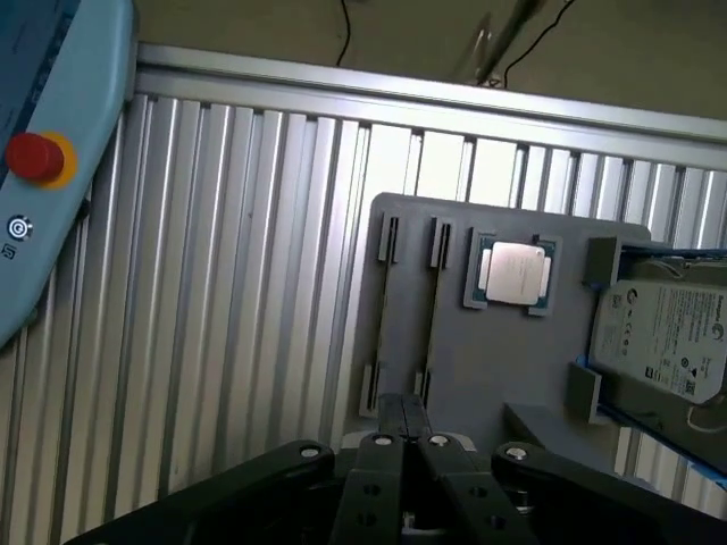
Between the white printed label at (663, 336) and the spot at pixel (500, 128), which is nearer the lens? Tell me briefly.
The white printed label at (663, 336) is in front.
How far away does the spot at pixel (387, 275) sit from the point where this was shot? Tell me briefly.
Approximately 32.1 cm.
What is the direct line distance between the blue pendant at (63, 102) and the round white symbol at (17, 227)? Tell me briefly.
They're about 8.8 cm apart.
